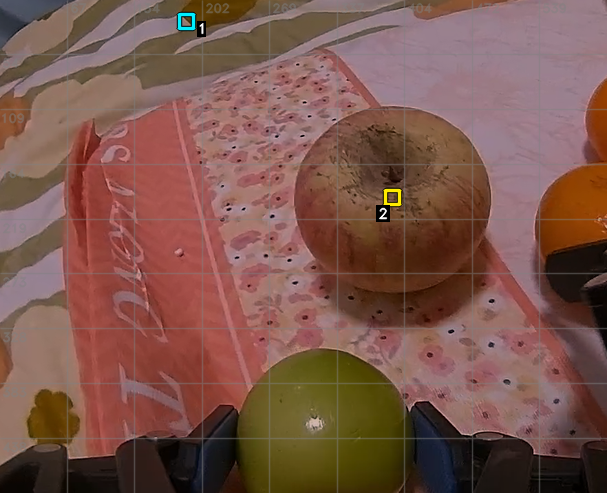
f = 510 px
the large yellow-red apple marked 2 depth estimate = 16 cm
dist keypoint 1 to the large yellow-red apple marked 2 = 83 cm
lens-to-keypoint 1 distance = 85 cm
